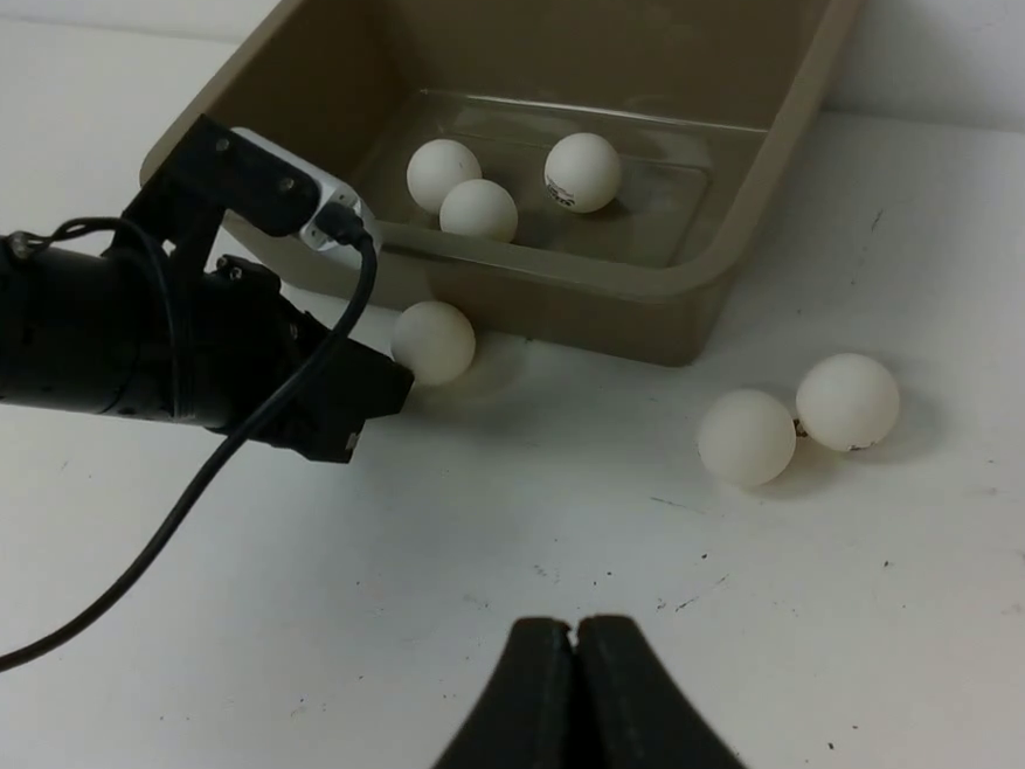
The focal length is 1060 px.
Before the grasp: does the printed ball near (581, 171) fit within a 0.02 m grip aperture? Return a boolean. -> False
From this vantage point, how far off is the printed ball near (581, 171)? Reply in plain English. -> 0.535 m or so.
